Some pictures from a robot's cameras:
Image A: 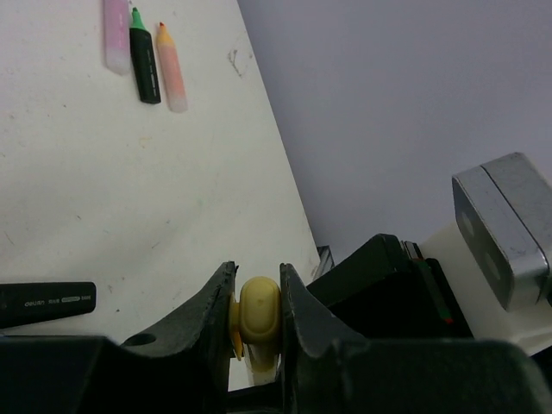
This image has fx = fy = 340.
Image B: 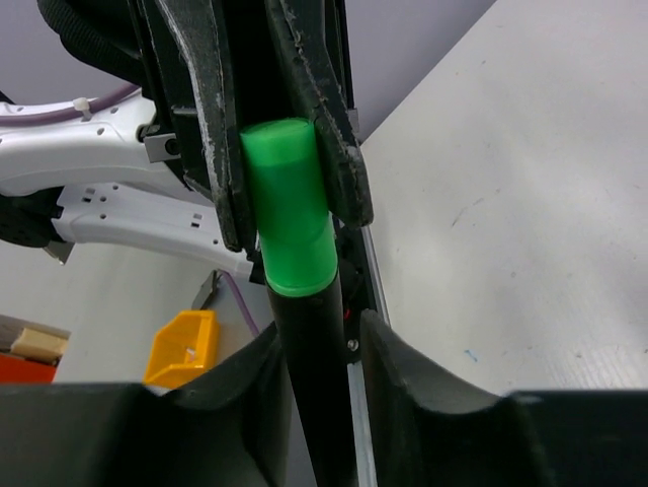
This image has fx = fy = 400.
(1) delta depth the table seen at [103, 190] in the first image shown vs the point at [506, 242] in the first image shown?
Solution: approx. 197 mm
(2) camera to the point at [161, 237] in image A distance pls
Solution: approx. 348 mm
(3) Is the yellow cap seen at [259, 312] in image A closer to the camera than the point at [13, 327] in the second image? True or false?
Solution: true
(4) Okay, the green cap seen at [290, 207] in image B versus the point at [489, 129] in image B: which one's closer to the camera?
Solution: the green cap seen at [290, 207] in image B
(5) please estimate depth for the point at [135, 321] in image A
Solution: approx. 303 mm
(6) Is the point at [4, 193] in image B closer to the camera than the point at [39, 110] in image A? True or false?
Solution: false
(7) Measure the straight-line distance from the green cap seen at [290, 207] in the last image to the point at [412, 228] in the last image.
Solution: approx. 416 mm
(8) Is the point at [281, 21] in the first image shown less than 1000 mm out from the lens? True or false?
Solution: true
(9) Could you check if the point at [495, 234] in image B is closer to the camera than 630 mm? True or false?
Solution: true
